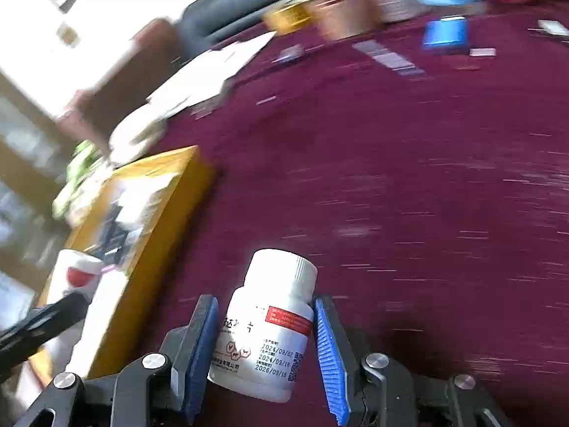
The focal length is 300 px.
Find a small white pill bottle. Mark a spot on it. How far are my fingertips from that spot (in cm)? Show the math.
Where the fingertips would meet: pixel (263, 310), depth ≈ 12.9 cm
Small white pill bottle: pixel (260, 346), depth ≈ 9.4 cm
Ahead = object depth - fingertip depth = 9.4 - 12.9 = -3.5 cm
Right of the fingertips ≈ -0.1 cm
Down from the fingertips ≈ 0.2 cm
Total distance = √(ahead² + right² + down²) = √((-3.5)² + (-0.1)² + 0.2²) = 3.5 cm
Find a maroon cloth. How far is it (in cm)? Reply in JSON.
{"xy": [471, 214], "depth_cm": 15.9}
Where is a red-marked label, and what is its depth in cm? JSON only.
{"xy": [279, 317], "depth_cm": 9.9}
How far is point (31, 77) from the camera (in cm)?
222.6
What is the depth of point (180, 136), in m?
0.471
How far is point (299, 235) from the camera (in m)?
0.230
